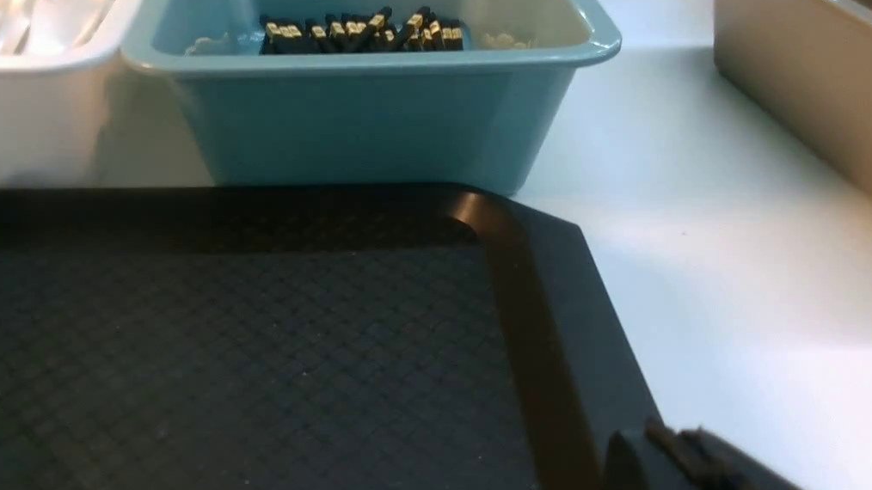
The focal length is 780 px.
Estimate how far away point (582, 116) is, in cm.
52.6
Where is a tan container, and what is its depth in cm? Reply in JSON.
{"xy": [813, 52], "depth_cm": 46.5}
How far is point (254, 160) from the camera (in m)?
0.42
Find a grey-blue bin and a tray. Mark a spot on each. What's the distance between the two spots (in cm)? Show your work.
Grey-blue bin: pixel (435, 114), depth ≈ 39.8 cm
Tray: pixel (194, 383), depth ≈ 31.6 cm
Difference in the image plane ≈ 16.4 cm
Depth difference = 39.8 - 31.6 = 8.2 cm
Total distance = √(difference in the image plane² + depth difference²) = √(16.4² + 8.2²) = 18.3 cm
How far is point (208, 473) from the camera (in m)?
0.28
